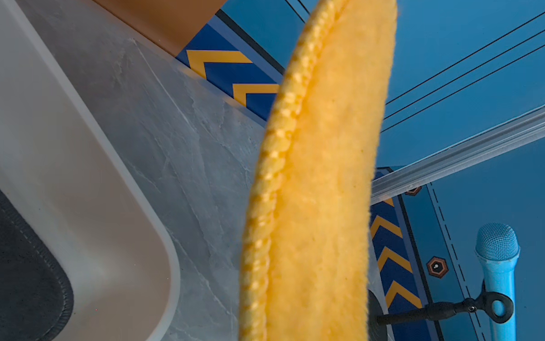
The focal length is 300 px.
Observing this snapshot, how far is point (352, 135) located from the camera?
0.10m

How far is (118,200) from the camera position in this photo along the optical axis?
0.21 meters

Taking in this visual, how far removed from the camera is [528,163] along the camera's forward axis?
0.62 metres

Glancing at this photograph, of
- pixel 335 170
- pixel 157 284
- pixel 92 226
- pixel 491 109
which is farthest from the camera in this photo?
pixel 491 109

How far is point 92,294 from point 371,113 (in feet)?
0.75

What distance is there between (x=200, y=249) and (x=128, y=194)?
0.13 meters

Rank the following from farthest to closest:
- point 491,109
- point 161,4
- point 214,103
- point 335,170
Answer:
point 491,109, point 214,103, point 161,4, point 335,170

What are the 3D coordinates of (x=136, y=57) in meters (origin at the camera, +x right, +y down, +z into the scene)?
(-0.152, -0.116, 0.363)

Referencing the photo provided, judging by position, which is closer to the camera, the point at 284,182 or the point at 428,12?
the point at 284,182

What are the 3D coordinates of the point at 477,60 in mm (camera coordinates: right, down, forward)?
(333, -165, 500)

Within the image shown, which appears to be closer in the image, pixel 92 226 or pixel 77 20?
pixel 92 226

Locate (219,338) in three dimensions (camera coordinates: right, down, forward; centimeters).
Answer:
(-5.3, 15.7, 29.0)

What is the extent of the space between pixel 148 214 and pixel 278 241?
0.538 feet

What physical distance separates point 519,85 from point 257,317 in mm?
688

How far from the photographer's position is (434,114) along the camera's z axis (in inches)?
23.51

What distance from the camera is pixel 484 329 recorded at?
0.57m

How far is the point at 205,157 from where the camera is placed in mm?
384

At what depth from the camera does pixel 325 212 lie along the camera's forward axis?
8.9cm

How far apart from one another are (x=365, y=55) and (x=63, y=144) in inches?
8.27

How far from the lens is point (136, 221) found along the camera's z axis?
21.3cm

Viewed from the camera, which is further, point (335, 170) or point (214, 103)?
point (214, 103)

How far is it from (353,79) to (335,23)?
0.057 feet

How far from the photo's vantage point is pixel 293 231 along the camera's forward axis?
0.08 meters
